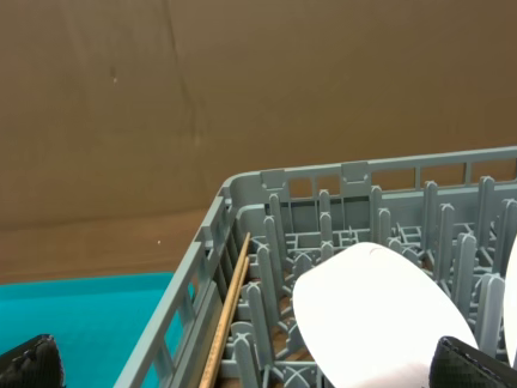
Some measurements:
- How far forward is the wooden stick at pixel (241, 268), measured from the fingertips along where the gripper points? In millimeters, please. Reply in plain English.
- Depth-wise, along the approach, the wooden stick at pixel (241, 268) lies in front of the fingers by 275 mm.
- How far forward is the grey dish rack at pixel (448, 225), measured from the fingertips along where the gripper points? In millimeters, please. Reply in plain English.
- Depth-wise, along the approach, the grey dish rack at pixel (448, 225) lies in front of the fingers by 247 mm.
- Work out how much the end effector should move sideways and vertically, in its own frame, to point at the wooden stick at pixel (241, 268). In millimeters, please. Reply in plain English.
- In the gripper's frame, pointing the fingers straight at the wooden stick at pixel (241, 268) calls for a shift of 5 mm left and 150 mm down.
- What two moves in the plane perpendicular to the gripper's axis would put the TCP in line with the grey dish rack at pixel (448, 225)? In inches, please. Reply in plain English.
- To line the gripper up with the grey dish rack at pixel (448, 225) in its own frame, it should move 7 in right and 3 in down.
